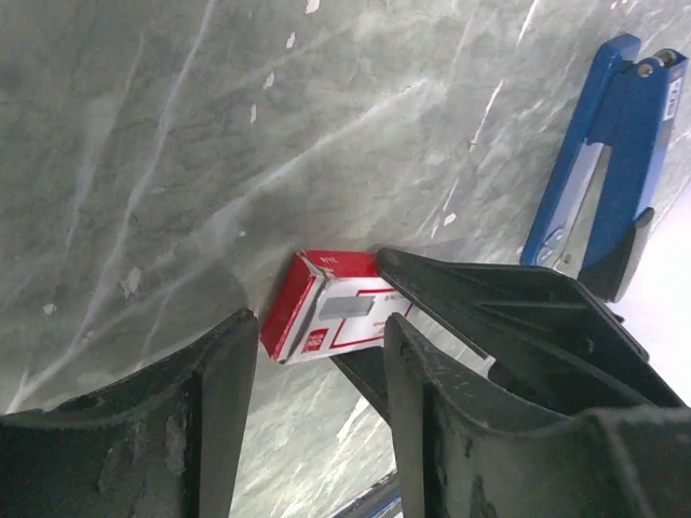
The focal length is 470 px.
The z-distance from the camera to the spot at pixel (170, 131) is 0.104 meters.
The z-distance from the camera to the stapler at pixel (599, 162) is 0.259 meters.
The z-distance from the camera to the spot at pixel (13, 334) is 0.105 meters.
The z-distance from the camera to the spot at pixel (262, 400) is 0.195 meters.
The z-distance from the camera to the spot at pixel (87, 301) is 0.114 meters.
